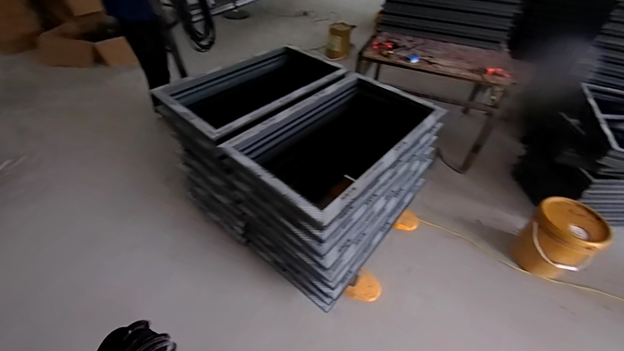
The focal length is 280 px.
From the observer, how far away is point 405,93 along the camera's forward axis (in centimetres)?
145.3

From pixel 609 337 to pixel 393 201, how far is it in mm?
1303

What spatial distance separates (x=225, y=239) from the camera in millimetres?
1479

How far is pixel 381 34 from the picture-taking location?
2.092m

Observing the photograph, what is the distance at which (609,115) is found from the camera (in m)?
1.752

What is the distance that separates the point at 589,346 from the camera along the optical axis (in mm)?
1412

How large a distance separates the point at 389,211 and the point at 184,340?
1.060 metres

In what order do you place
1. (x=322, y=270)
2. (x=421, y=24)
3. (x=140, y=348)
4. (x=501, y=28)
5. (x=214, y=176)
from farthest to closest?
1. (x=421, y=24)
2. (x=501, y=28)
3. (x=214, y=176)
4. (x=322, y=270)
5. (x=140, y=348)

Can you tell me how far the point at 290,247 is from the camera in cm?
115.7

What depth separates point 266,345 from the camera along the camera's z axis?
1.284m

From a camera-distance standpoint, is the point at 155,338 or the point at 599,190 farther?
the point at 599,190

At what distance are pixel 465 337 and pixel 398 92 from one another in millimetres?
1273

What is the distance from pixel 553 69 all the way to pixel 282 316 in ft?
7.849

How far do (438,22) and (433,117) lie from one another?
4.020 ft

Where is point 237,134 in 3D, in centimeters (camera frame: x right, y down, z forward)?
(-30.2, -16.6, 114.1)

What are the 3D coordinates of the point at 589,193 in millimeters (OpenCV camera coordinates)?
(1551, 100, 1569)

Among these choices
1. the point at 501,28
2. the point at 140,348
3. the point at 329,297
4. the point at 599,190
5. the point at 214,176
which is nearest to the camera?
the point at 140,348

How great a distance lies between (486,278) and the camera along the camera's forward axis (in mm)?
1570

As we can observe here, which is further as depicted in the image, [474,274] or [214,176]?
[474,274]

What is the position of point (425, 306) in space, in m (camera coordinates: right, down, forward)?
(0.584, 0.675, 1.446)

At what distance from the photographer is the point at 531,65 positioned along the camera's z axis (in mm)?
2162

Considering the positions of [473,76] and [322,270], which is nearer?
[322,270]

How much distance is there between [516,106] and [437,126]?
135.3cm
